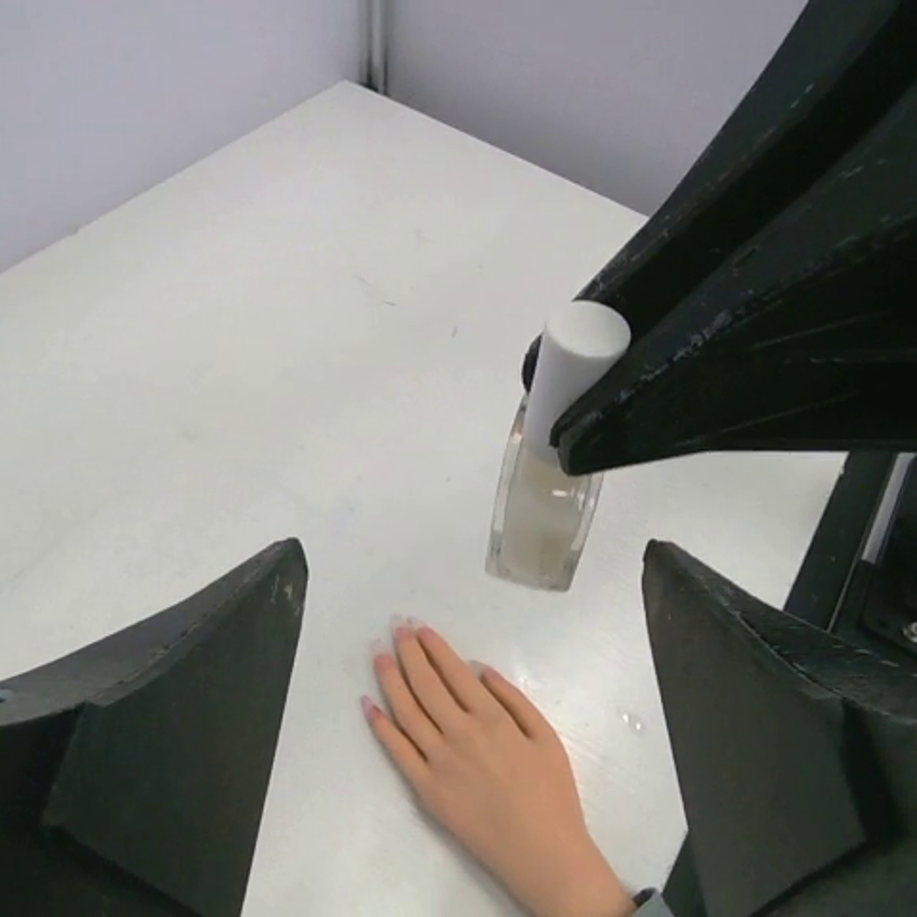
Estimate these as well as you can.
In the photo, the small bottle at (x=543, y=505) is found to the right of the gripper.
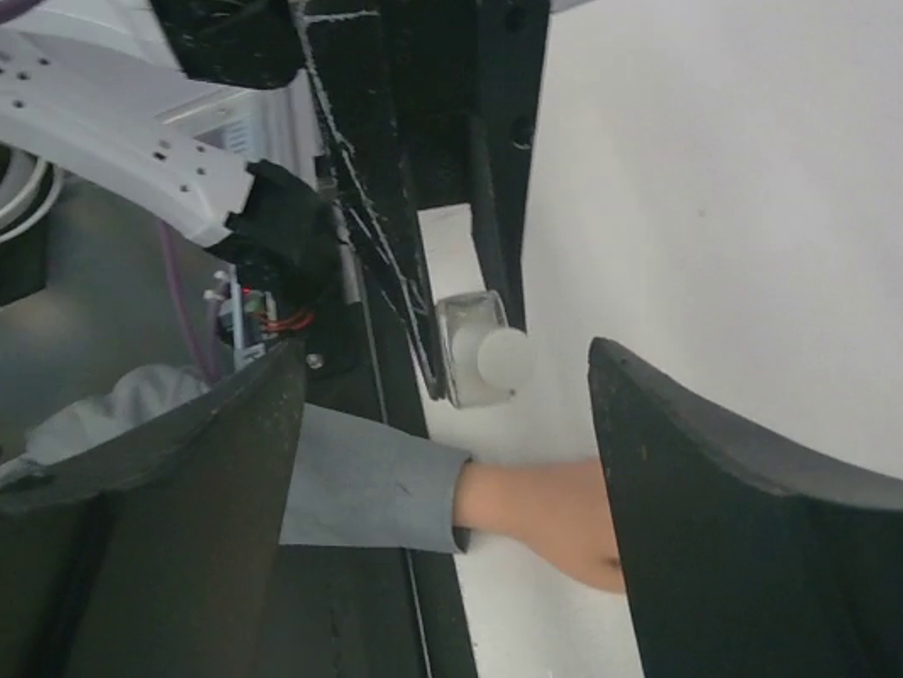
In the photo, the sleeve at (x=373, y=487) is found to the left of the gripper.
